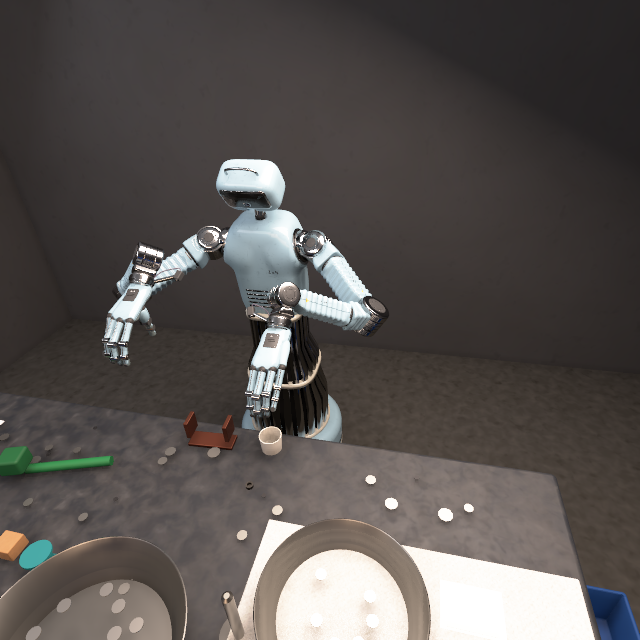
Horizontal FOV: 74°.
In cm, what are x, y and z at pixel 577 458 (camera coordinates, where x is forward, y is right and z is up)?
(197.4, 120.3, -64.7)

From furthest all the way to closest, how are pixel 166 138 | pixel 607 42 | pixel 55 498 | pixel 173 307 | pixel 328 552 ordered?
pixel 173 307 → pixel 166 138 → pixel 607 42 → pixel 55 498 → pixel 328 552

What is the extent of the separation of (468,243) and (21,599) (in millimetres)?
2210

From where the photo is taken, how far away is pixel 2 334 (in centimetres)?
272.2

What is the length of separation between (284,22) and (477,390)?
2.096 m

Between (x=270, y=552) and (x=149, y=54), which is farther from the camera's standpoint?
(x=149, y=54)

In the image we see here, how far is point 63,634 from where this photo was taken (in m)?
0.801

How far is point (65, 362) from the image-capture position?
2.793m

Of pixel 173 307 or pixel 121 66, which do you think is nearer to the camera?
pixel 121 66

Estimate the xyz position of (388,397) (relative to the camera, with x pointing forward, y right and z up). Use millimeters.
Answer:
(2376, 385, -436)

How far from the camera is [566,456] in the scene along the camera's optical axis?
6.517 ft

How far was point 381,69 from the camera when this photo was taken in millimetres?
1930

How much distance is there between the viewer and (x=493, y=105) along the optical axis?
1.907 m

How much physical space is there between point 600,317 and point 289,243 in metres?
1.914

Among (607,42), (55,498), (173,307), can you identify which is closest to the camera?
(55,498)

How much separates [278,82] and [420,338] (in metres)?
1.634

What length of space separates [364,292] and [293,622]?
0.821 metres

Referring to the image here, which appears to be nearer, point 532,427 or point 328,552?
point 328,552

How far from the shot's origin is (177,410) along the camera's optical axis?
236.4 centimetres

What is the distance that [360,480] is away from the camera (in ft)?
3.498

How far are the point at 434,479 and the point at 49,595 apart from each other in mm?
865

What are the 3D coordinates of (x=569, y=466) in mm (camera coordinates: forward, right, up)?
(1939, 1145, -673)

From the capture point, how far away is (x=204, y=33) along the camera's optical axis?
201.5 centimetres
